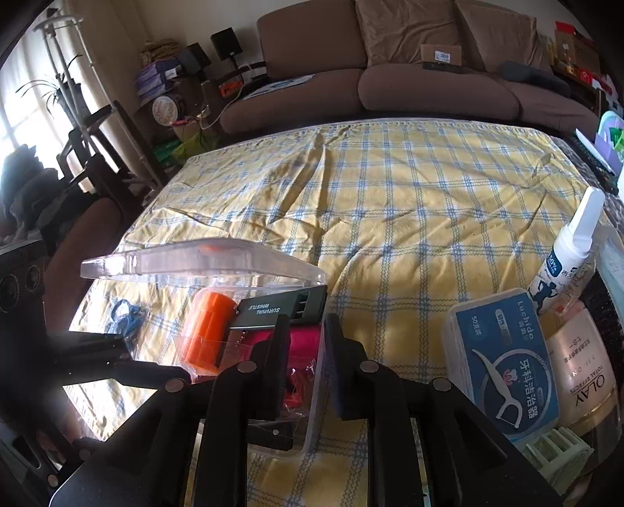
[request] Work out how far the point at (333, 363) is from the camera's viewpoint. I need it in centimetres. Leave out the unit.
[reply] 8.6
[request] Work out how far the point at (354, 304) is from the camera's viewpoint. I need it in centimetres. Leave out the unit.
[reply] 16.1
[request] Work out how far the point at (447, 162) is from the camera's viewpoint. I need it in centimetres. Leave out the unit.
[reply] 23.3
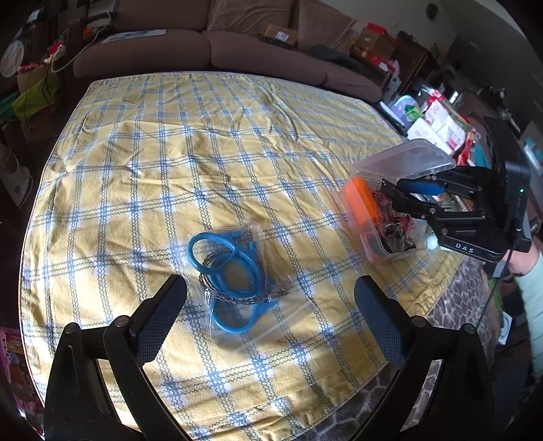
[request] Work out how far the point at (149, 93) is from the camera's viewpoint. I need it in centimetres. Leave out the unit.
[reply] 24.3
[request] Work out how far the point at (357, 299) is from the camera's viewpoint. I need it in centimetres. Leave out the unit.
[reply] 10.2
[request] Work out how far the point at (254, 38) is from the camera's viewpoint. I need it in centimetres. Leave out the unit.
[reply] 77.7
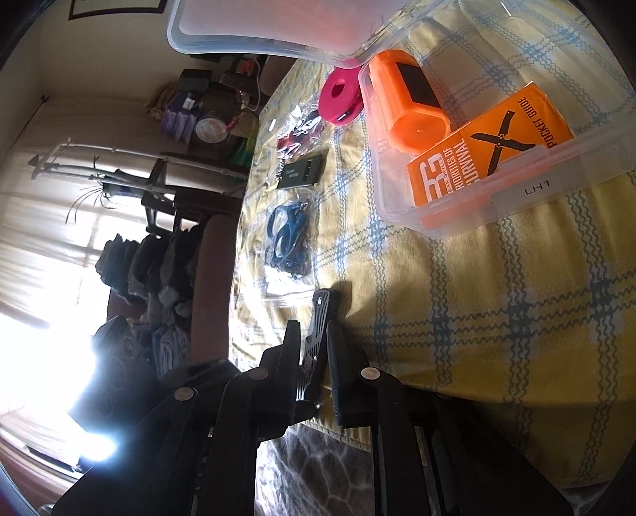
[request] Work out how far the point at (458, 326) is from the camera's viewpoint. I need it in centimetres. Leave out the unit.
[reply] 6.9
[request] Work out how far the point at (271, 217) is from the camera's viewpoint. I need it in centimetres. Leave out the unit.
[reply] 22.1
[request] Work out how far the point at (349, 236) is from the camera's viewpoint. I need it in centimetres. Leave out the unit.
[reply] 13.2
